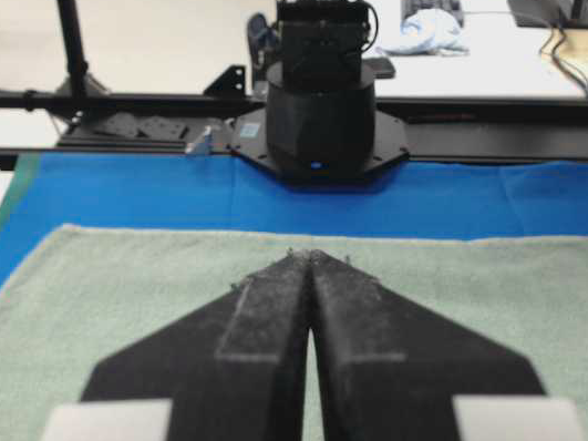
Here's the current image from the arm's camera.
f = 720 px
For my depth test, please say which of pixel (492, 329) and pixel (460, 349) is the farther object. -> pixel (492, 329)
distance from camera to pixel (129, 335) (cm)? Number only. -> 47.1
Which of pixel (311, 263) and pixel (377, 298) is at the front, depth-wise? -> pixel (377, 298)
